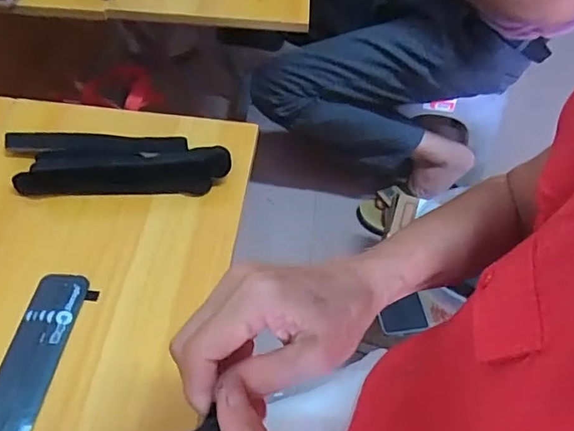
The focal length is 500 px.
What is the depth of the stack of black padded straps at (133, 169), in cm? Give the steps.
Edges: (6, 150), (229, 150)
Actual size ≈ 23.9 cm
Apparent size = 229 - 6 = 223 px
Depth = focal length · actual size / apparent size = 500 · 23.9 / 223 = 53.6 cm
